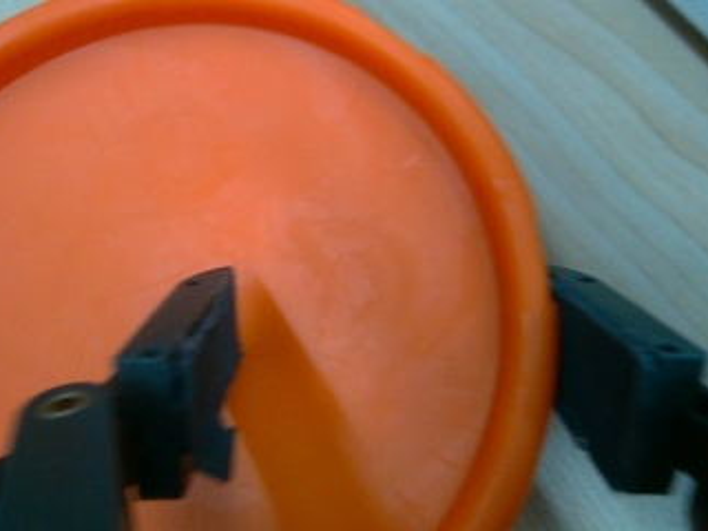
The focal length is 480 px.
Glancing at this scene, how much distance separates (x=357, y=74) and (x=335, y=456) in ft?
0.259

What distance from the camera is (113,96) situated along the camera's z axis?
0.111 meters

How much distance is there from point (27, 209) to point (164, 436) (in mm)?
71

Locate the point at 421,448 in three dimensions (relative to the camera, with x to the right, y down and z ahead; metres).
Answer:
(0.012, 0.032, 0.085)

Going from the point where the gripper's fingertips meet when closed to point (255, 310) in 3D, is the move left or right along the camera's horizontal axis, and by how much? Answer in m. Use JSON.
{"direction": "left", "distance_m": 0.026}

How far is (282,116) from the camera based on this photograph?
106 millimetres

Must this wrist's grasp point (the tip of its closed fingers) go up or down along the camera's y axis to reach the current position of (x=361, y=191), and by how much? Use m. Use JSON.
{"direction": "up", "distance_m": 0.022}

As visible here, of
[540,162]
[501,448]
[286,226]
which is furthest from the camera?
[540,162]

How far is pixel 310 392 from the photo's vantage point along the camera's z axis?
90 mm

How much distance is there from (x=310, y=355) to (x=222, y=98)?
0.062 meters

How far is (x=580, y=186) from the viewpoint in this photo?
0.118 m

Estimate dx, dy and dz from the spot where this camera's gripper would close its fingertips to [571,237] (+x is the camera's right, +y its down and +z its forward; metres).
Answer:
(0.045, -0.013, 0.002)

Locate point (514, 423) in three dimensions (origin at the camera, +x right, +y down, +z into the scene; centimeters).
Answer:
(2.6, 2.6, 7.9)

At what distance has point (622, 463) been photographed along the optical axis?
6.6cm

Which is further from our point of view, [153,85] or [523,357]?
[153,85]

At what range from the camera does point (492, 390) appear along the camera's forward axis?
3.37 inches

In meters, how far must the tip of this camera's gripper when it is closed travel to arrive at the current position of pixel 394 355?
0.025

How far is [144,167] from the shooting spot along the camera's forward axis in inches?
4.13

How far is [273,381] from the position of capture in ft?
0.298

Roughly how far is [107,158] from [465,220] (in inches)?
3.13

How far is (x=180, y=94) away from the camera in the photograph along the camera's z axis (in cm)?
11.0

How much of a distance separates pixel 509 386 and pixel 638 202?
0.214ft

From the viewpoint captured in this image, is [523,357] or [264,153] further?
[264,153]

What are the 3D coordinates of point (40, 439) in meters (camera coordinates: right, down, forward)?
(-0.036, 0.020, 0.053)

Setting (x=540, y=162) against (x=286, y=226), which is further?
(x=540, y=162)

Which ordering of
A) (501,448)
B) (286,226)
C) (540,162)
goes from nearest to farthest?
(501,448) < (286,226) < (540,162)

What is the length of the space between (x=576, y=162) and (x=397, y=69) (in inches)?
2.08
